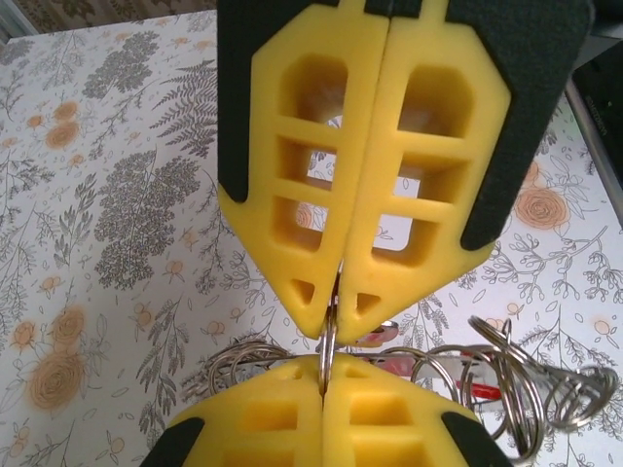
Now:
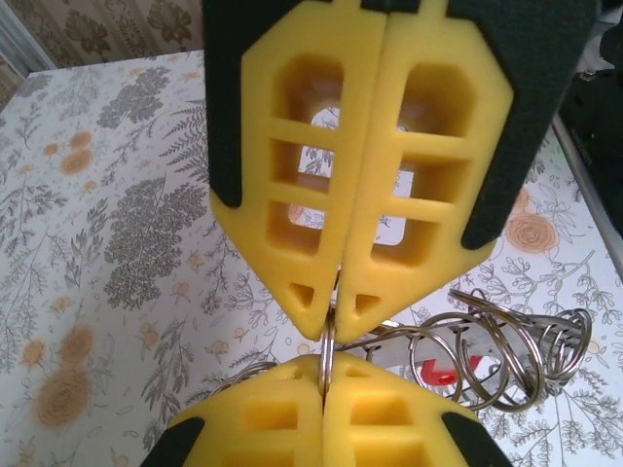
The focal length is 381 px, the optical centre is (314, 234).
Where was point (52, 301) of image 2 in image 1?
[41, 280]
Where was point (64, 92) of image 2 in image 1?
[47, 60]
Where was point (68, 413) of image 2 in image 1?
[62, 396]
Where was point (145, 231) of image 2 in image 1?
[136, 207]
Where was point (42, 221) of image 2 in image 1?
[28, 197]
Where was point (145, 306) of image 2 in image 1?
[138, 286]
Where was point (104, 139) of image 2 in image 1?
[91, 110]
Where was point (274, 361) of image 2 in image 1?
[271, 342]
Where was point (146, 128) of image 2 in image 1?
[135, 98]
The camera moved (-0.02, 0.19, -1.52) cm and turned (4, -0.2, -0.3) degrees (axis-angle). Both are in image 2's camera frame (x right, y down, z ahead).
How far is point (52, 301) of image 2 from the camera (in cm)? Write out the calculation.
In image 1: (41, 280)
Lens distortion: small
Corrected for the turn = (41, 280) rotated by (-4, 0.2, 0.3) degrees = (40, 306)
Disparity in x = 40 - 52 = -12 px
Pixels from centre = 40 - 314 = -274 px
Depth = (focal length · move right - pixels from centre · move ahead) / disparity = (381 · (-0.02) - (-274) · (-1.52)) / (-12) = (-7.62 - 416.48) / (-12) = -424.1 / (-12) = 35.3 cm
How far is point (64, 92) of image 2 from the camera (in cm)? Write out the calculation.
In image 1: (47, 60)
Lens distortion: small
Corrected for the turn = (47, 60) rotated by (-4, 0.2, 0.3) degrees = (57, 90)
Disparity in x = 57 - 64 = -7 px, too small to triangulate
Depth ≈ 55.0 cm
